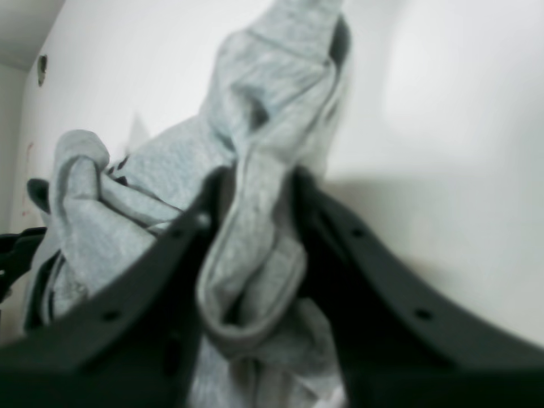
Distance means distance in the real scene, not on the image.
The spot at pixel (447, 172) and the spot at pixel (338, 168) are 2 inches apart.
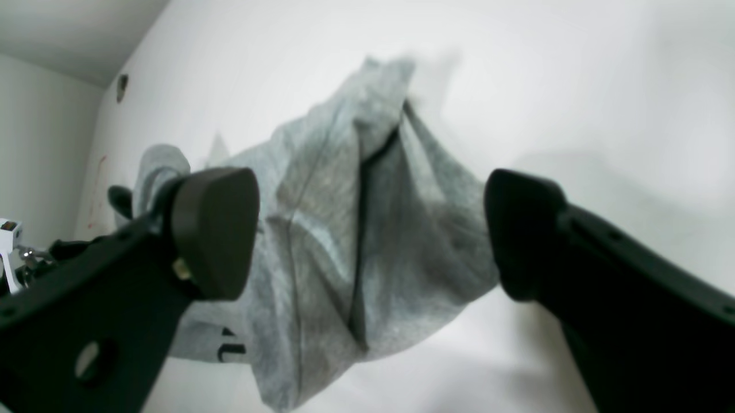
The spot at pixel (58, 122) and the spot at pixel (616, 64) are 43 inches apart.
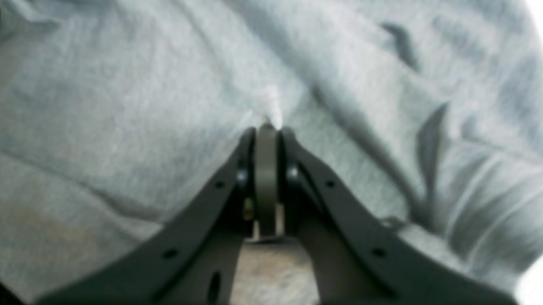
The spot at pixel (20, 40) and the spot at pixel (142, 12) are 6 inches apart.
